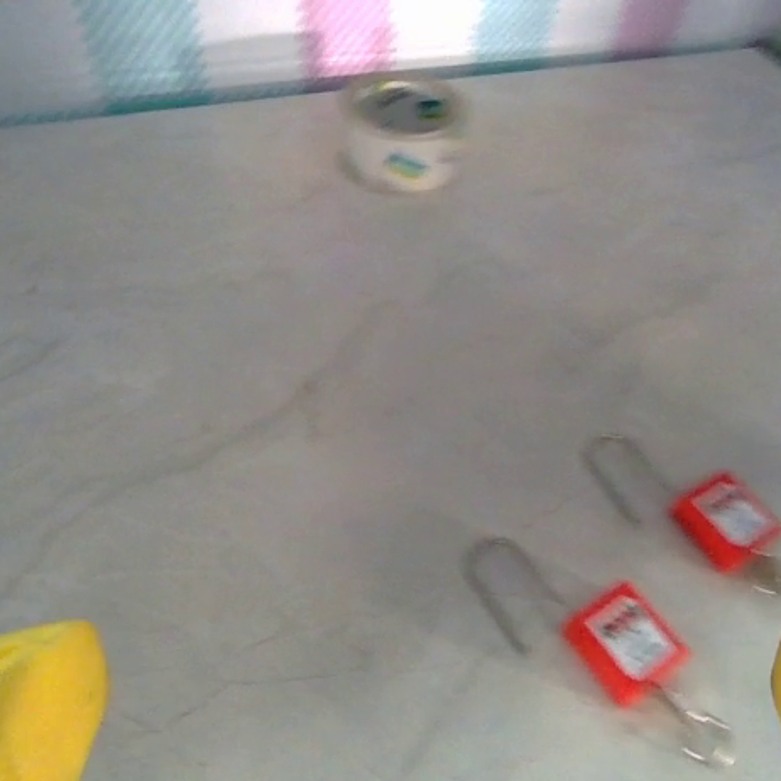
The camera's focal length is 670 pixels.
The white label @ 622,626 right of the gripper? yep
Sideways distance, fingertips to the small red padlock @ 720,514, in cm? Use signs: + is left. -15.4
Going 30 cm along the direction the fingers point: short of the white label @ 622,626 still? nope
how far do I still have to push forward to be even with the small red padlock @ 720,514
(in cm) 22.7
